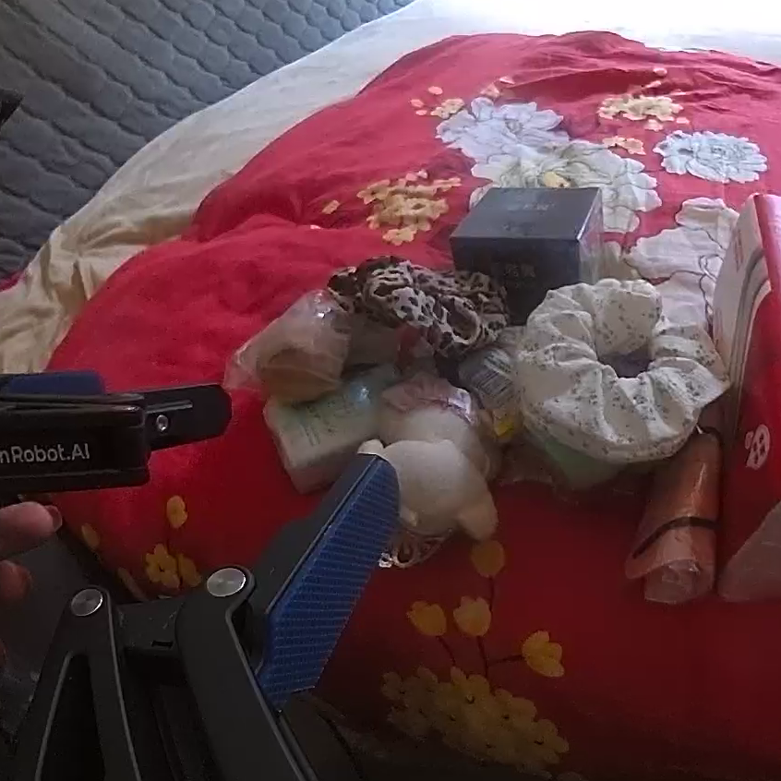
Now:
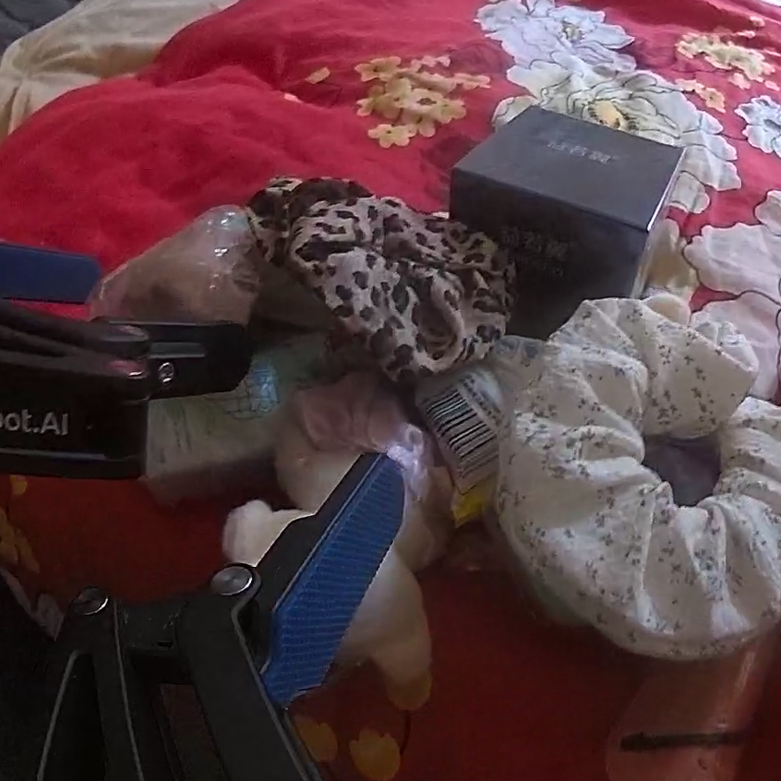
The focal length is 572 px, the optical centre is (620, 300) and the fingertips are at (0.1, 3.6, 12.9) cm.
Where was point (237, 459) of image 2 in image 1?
[352, 442]
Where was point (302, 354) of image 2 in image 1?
[379, 376]
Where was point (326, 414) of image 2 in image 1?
[407, 393]
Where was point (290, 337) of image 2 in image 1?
[368, 369]
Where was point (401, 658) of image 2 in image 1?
[477, 517]
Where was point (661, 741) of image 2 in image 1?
[652, 537]
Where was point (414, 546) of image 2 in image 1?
[475, 453]
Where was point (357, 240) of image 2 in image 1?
[406, 283]
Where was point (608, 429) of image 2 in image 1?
[569, 344]
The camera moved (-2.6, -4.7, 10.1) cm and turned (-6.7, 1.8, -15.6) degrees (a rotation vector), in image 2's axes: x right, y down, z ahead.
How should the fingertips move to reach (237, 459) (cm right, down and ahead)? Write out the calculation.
In image 1: (352, 442)
Lens distortion: too large to triangulate
Depth by eye ≈ 14.2 cm
Right of the camera ≈ -11.8 cm
Down from the camera ≈ 4.9 cm
From the fingertips = (right, down, depth) - fingertips = (-11.8, 4.9, 14.2) - (0.1, 3.6, 12.9) = (-11.9, 1.3, 1.3) cm
Between the fingers? no
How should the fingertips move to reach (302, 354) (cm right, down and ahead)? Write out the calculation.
In image 1: (379, 376)
Lens distortion: large, but it has little effect on this depth
With the camera's turn undone = (379, 376) rotated by (6.7, -1.8, 15.6) degrees = (356, 239)
Shift in y = 239 - 354 = -115 px
Pixels from centre = 239 - 300 = -61 px
Depth = (focal length × move down - pixels from centre × move ahead) / shift = (572 × (-4.7) - (-61) × 10.1) / (-115) = (-2688.4 - (-616.1)) / (-115) = -2072.3 / (-115) = 18.0 cm
Right of the camera ≈ -11.3 cm
Down from the camera ≈ 1.9 cm
From the fingertips = (right, down, depth) - fingertips = (-11.3, 1.9, 18.0) - (0.1, 3.6, 12.9) = (-11.4, -1.7, 5.1) cm
Between the fingers? no
